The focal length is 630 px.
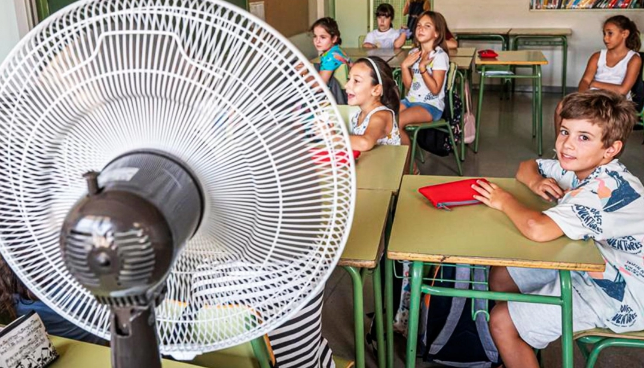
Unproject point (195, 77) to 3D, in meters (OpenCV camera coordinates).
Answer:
(-0.11, -0.09, 0.54)

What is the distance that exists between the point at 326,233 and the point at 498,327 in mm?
1299

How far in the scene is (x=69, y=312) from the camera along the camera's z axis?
650mm

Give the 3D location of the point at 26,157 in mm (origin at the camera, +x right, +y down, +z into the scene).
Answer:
(-284, -26, 599)

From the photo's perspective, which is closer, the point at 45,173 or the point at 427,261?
the point at 45,173

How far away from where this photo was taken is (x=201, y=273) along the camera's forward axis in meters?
0.64

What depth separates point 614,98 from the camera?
1662 mm

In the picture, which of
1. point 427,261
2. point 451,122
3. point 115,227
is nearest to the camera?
point 115,227

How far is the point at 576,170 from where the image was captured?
5.51 feet

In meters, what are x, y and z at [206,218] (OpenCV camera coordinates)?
(-0.11, 0.03, 0.58)

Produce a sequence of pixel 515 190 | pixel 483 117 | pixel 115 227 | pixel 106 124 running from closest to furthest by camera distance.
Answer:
1. pixel 115 227
2. pixel 106 124
3. pixel 515 190
4. pixel 483 117

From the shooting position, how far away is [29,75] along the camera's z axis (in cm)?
56

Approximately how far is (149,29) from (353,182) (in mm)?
219

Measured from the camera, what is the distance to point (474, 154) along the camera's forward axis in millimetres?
4451

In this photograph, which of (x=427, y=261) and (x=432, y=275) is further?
(x=432, y=275)

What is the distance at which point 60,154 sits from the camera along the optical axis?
60 centimetres

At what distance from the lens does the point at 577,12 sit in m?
6.38

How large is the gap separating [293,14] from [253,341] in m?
5.09

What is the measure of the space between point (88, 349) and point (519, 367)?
3.75 ft

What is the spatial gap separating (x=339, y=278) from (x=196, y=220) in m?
2.22

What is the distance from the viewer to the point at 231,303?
2.10 ft

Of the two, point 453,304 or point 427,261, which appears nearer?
point 427,261

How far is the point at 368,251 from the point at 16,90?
100 cm
